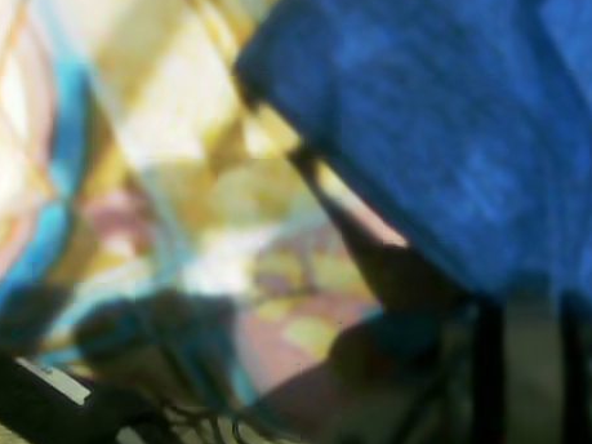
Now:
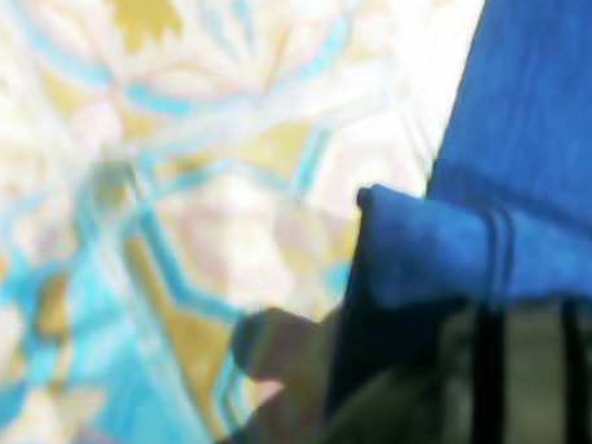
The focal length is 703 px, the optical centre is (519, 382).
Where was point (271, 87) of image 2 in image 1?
out of view
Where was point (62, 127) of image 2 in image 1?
out of view
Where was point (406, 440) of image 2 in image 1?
on the gripper
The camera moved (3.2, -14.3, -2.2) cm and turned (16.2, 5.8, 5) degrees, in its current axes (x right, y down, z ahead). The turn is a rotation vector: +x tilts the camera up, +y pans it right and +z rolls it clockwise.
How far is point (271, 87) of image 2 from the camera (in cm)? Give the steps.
Same point in image 1: out of view, so can't triangulate
Depth by eye ≈ 17.2 cm
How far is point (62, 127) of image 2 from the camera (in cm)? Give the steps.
Same point in image 1: out of view, so can't triangulate
Depth by eye ≈ 15.5 cm
